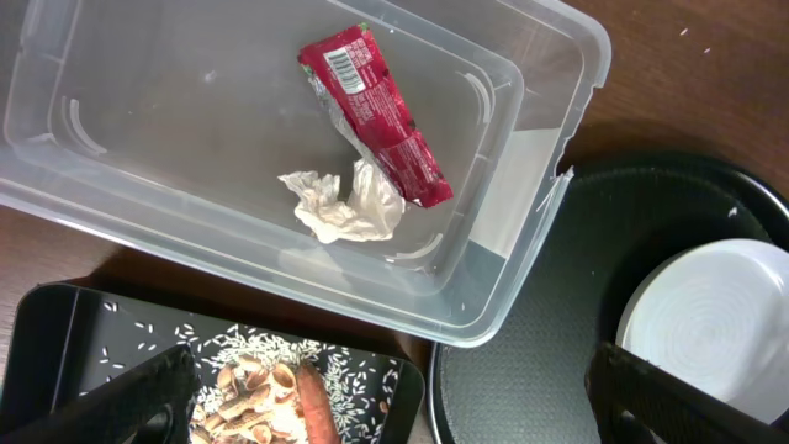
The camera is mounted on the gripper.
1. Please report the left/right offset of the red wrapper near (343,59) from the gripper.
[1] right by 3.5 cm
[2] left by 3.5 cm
2
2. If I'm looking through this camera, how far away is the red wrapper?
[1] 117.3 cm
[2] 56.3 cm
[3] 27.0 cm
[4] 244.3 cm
3
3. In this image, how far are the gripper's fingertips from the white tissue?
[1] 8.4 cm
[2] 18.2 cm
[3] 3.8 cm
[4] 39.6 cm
2
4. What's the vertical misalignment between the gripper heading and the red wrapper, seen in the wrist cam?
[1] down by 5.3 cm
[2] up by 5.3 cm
2
